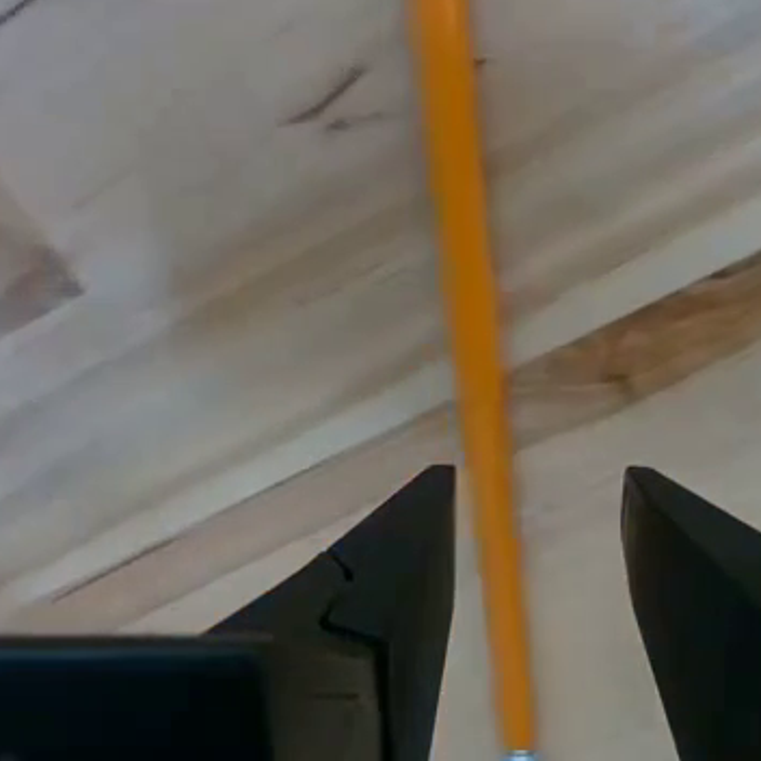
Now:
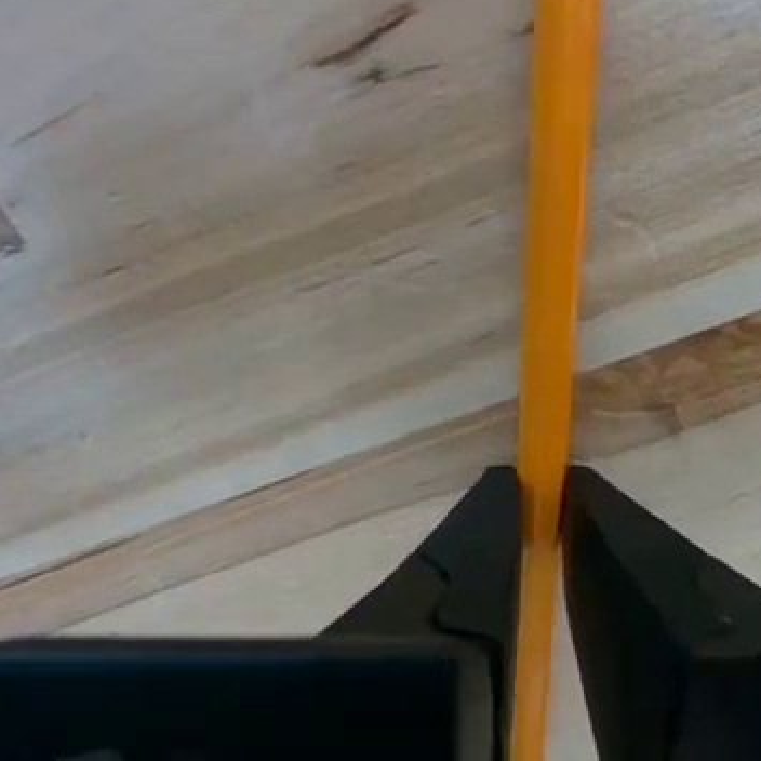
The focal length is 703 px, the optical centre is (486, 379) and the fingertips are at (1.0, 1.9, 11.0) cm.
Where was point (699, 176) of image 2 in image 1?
[603, 182]
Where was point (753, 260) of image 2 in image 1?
[665, 246]
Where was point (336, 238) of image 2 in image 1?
[322, 260]
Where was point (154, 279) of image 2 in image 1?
[185, 307]
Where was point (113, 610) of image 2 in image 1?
[175, 600]
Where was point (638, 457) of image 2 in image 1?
[606, 426]
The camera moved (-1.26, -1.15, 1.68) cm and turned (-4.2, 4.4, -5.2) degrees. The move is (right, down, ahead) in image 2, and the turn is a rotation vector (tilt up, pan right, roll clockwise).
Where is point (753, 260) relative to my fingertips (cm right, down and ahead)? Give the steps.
In image 1: (665, 246)
Lens distortion: small
Corrected for the turn = (665, 246) rotated by (4.2, -4.4, 5.2) degrees = (624, 209)
Disparity in x = 624 - 753 = -129 px
Pixels from centre = 624 - 486 = 138 px
Depth = (focal length * move right - pixels from centre * move ahead) / disparity = (703 * (-1.26) - 138 * 1.68) / (-129) = (-885.78 - 231.84) / (-129) = -1117.62 / (-129) = 8.7 cm
Right of the camera = (x - centre x) * depth / focal length = (753 - 486) * 8.7 / 703 = 3.3 cm
Down from the camera = (y - centre y) * depth / focal length = (260 - 379) * 8.7 / 703 = -1.5 cm
Offset = (right, down, depth) - fingertips = (3.3, -1.5, 8.7) - (1.0, 1.9, 11.0) = (2.3, -3.4, -2.3) cm
Between the fingers? no
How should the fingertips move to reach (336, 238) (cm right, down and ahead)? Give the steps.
In image 1: (322, 260)
Lens distortion: small
Corrected for the turn = (322, 260) rotated by (4.2, -4.4, 5.2) degrees = (275, 186)
Disparity in x = 275 - 336 = -61 px
Pixels from centre = 275 - 486 = -211 px
Depth = (focal length * move right - pixels from centre * move ahead) / disparity = (703 * (-1.26) - (-211) * 1.68) / (-61) = (-885.78 - (-354.48)) / (-61) = -531.3 / (-61) = 8.7 cm
Right of the camera = (x - centre x) * depth / focal length = (336 - 486) * 8.7 / 703 = -1.9 cm
Down from the camera = (y - centre y) * depth / focal length = (238 - 379) * 8.7 / 703 = -1.7 cm
Offset = (right, down, depth) - fingertips = (-1.9, -1.7, 8.7) - (1.0, 1.9, 11.0) = (-2.9, -3.6, -2.3) cm
Between the fingers? no
